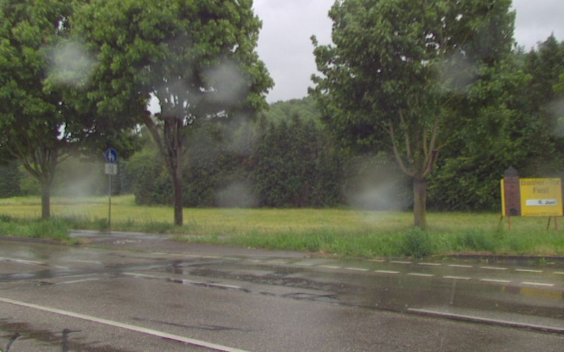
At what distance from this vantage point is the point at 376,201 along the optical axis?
5024 cm

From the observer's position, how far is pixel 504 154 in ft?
143

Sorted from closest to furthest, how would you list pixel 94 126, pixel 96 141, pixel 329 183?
pixel 96 141 < pixel 94 126 < pixel 329 183

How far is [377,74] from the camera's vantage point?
67.1 ft

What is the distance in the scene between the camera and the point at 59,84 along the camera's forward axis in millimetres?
22665

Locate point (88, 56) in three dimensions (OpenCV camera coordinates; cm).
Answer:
(-722, -433, 2315)

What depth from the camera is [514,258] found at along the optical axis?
1492 centimetres

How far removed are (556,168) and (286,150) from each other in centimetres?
2554

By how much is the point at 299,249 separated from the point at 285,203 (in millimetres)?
41693

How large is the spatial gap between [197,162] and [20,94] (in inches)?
1675

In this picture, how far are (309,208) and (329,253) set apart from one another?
40658 millimetres

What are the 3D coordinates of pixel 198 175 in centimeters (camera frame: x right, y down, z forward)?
(-914, -11, 6808)

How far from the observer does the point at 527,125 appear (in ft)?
148

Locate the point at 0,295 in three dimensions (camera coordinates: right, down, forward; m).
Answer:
(-4.17, 1.71, 9.09)

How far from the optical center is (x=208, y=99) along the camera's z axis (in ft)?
74.4

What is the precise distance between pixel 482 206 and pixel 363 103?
2677 cm

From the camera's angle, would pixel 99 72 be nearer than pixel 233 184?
Yes

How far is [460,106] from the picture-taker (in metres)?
22.0

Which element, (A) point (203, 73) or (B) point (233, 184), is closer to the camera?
(A) point (203, 73)

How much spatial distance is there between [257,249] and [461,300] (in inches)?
217

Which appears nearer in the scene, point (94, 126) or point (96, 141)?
point (96, 141)

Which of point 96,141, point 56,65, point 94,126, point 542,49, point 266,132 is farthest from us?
point 266,132

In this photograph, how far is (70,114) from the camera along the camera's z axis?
27919 millimetres
